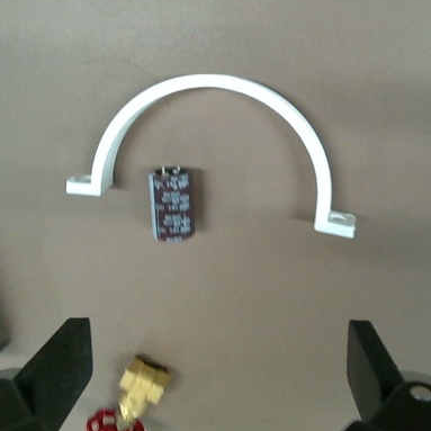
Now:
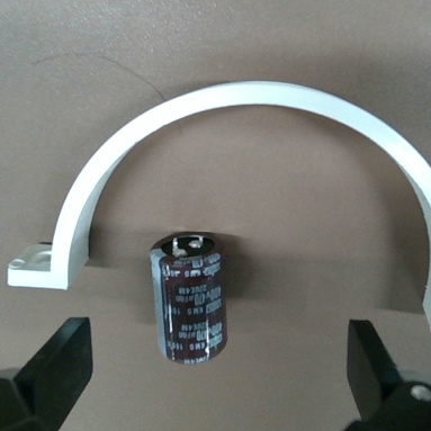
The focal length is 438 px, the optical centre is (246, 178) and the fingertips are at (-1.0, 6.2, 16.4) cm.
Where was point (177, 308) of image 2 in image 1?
[162, 206]
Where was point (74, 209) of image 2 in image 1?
[105, 149]
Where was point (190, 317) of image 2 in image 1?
[170, 212]
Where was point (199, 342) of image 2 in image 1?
[176, 228]
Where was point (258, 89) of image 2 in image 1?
[212, 78]
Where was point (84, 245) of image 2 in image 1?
[111, 172]
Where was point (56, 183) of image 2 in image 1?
[94, 134]
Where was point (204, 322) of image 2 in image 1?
[178, 214]
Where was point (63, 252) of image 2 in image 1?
[98, 172]
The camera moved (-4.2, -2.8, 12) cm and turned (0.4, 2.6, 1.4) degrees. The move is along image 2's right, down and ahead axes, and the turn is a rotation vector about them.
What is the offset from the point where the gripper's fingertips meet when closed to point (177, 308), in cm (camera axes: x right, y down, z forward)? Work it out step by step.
Match in image 1: (162, 206)
Lens distortion: small
With the camera's turn undone = (162, 206) rotated by (-0.4, -2.6, -1.4) degrees = (142, 212)
Disparity in y = 212 - 308 = -96 px
Pixels from centre = 212 - 178 = 34 px
Depth = (focal length · move down - pixels from centre · move ahead) / disparity = (438 · (-2.8) - 34 · 12) / (-96) = (-1226.4 - 408) / (-96) = -1634.4 / (-96) = 17.0 cm
Right of the camera = (x - centre x) · depth / focal length = (177 - 246) · 17.0 / 438 = -2.7 cm
Down from the camera = (y - centre y) · depth / focal length = (308 - 178) · 17.0 / 438 = 5.0 cm
From the fingertips = (right, down, depth) - fingertips = (-2.7, 5.0, 17.0) - (-1.0, 6.2, 16.4) = (-1.7, -1.2, 0.6) cm
Between the fingers? maybe
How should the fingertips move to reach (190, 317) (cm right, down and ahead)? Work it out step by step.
Match in image 1: (170, 212)
Lens distortion: small
With the camera's turn undone = (170, 212) rotated by (-0.4, -2.6, -1.4) degrees = (150, 218)
Disparity in y = 218 - 317 = -99 px
Pixels from centre = 218 - 178 = 40 px
Depth = (focal length · move down - pixels from centre · move ahead) / disparity = (438 · (-2.8) - 40 · 12) / (-99) = (-1226.4 - 480) / (-99) = -1706.4 / (-99) = 17.2 cm
Right of the camera = (x - centre x) · depth / focal length = (190 - 246) · 17.2 / 438 = -2.2 cm
Down from the camera = (y - centre y) · depth / focal length = (317 - 178) · 17.2 / 438 = 5.5 cm
From the fingertips = (right, down, depth) - fingertips = (-2.2, 5.5, 17.2) - (-1.0, 6.2, 16.4) = (-1.2, -0.7, 0.8) cm
Between the fingers? maybe
